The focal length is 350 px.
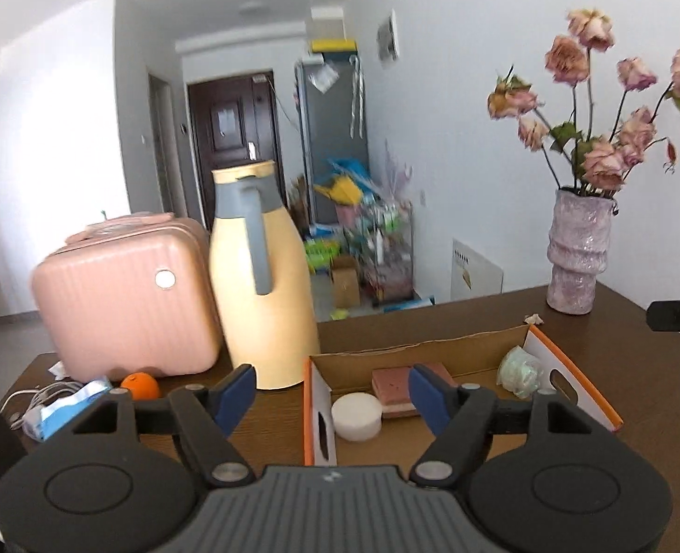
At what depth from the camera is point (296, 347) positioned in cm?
47.3

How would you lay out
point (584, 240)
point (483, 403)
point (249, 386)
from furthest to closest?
point (584, 240) > point (249, 386) > point (483, 403)

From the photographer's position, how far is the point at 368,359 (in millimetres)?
460

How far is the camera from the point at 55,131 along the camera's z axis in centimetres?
191.2

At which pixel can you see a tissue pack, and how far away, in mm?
(68, 404), 344 mm

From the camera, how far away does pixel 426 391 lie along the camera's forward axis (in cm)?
12.1

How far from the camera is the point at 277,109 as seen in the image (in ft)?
13.802

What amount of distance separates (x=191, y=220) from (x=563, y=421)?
0.562m

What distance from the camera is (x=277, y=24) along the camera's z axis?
11.356 feet

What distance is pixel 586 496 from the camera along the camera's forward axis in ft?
0.132

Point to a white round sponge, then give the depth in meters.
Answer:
(357, 416), 0.375 meters

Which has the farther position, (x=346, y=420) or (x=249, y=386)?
(x=346, y=420)

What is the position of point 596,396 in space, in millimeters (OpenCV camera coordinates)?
(294, 135, 300)

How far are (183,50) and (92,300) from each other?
4.512m

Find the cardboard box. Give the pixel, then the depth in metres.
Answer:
(565, 364), 0.367 metres

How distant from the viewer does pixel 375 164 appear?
2803 millimetres

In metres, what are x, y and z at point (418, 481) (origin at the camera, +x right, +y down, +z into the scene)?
(0.015, 0.038, 0.055)

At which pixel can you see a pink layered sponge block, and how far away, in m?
(394, 390), 0.416 m

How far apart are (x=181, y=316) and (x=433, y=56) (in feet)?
5.348

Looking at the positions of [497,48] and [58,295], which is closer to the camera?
[58,295]

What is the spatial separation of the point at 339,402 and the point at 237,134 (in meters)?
4.564
